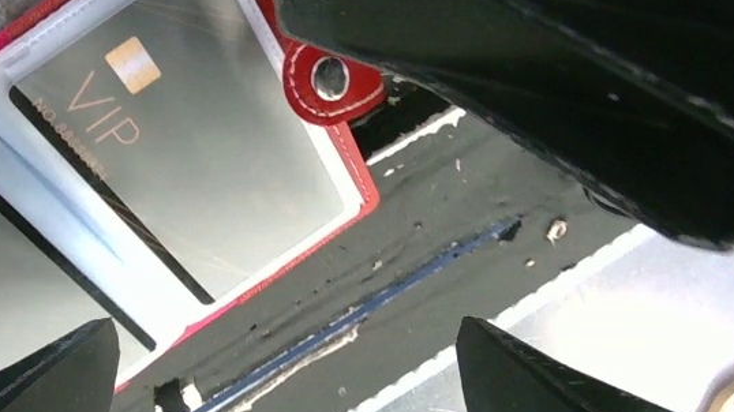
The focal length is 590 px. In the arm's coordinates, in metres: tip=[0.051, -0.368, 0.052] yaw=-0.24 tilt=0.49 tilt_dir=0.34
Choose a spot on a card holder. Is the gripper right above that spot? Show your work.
Card holder: pixel (94, 178)
Spot straight below the gripper: (237, 254)
Offset right in the picture ≈ -0.035 m
Offset up in the picture ≈ 0.034 m
Picture right, in the arm's axes = (cos(yaw), sin(yaw)) = (cos(-0.24), sin(-0.24)) = (0.971, -0.238)
Picture up, in the arm's axes = (-sin(yaw), cos(yaw)) = (0.238, 0.971)
Move = offset right × picture right + offset up × picture up = -0.035 × (0.971, -0.238) + 0.034 × (0.238, 0.971) = (-0.026, 0.041) m
Target = tip + move = (0.051, -0.368) + (-0.026, 0.041) = (0.025, -0.327) m
Length of the move = √((-0.026)² + 0.041²) = 0.049 m
Lined up (within 0.02 m)? 0.049 ≥ 0.02, so no
